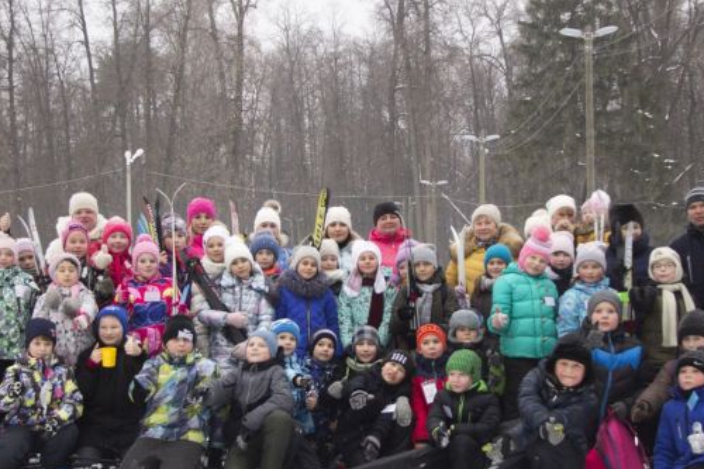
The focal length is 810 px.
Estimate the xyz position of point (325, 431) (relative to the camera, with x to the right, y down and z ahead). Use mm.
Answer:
(-188, 1426, 5824)

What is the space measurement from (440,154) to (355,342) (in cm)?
3153

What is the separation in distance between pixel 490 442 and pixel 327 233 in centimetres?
244

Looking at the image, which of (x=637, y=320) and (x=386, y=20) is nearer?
(x=637, y=320)

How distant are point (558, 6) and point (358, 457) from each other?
85.6 ft

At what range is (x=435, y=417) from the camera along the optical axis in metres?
5.21

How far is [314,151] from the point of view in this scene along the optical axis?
40.3m

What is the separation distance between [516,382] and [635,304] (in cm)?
95

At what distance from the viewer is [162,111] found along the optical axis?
105 feet

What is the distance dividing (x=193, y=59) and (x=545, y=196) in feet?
46.2

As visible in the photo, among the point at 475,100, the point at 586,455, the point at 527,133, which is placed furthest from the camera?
the point at 475,100

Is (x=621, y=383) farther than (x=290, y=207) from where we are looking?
No

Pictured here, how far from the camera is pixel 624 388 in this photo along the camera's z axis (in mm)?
5180

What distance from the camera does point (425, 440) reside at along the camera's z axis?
5476mm

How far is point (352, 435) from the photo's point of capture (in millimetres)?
5608

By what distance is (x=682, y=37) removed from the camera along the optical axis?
94.3 feet

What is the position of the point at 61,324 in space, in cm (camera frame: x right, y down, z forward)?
(-211, 65, 580)

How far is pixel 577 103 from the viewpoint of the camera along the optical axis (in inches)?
1104

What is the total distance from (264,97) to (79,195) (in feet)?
106

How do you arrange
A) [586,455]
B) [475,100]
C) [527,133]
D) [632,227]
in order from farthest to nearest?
[475,100]
[527,133]
[632,227]
[586,455]

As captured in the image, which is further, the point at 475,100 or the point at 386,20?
the point at 475,100

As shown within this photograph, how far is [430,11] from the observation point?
30.0 meters

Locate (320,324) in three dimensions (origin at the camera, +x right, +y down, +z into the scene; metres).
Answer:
(-0.24, 0.67, 6.00)
